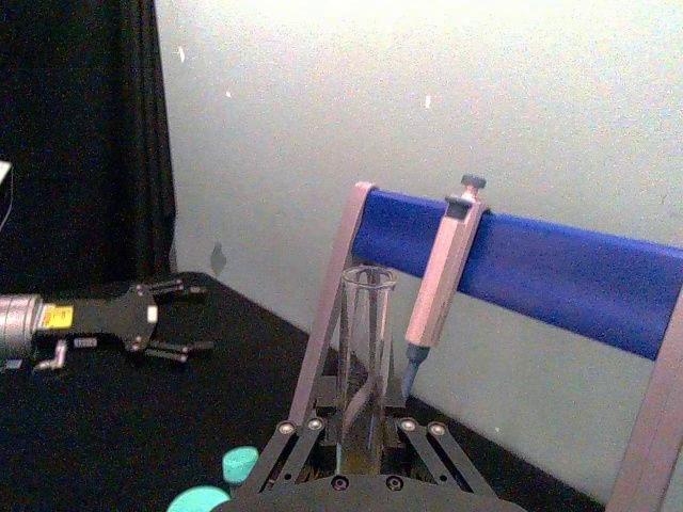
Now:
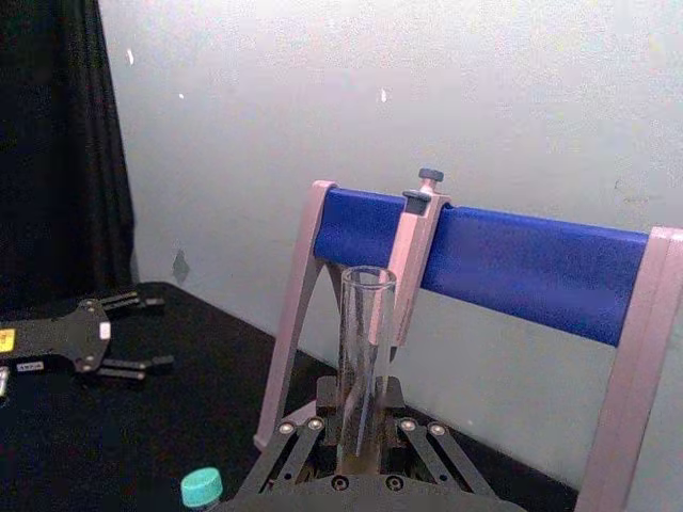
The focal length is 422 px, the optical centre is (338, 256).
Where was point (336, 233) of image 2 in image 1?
[375, 233]
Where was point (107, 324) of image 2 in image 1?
[154, 308]
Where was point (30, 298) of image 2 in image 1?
[77, 280]
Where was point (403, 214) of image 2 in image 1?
[444, 219]
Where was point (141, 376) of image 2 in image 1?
[184, 358]
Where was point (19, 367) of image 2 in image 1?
[76, 342]
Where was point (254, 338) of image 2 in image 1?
[288, 331]
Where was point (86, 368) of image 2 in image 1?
[135, 348]
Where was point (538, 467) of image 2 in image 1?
[564, 479]
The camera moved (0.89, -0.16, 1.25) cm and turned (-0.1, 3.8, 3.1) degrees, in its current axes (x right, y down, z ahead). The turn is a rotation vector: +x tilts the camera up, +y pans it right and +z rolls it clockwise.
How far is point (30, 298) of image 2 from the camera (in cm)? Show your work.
Match in image 1: (77, 280)
Lens distortion: small
Corrected for the turn = (77, 280) rotated by (0.1, -3.8, -3.1) degrees = (38, 296)
Disparity in x = 38 - 30 = 8 px, too small to triangulate
Depth by eye ~ 88.3 cm
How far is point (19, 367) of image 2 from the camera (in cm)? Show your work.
Match in image 1: (76, 342)
Lens distortion: small
Corrected for the turn = (76, 342) rotated by (0.1, -3.8, -3.1) degrees = (41, 361)
Disparity in x = 41 - 19 = 22 px
Pixels from centre = 41 - 338 = -297 px
Depth = (focal length * move right - pixels from centre * move ahead) / disparity = (422 * 0.89 - (-297) * 1.25) / 22 = (375.58 - (-371.25)) / 22 = 746.83 / 22 = 33.9 cm
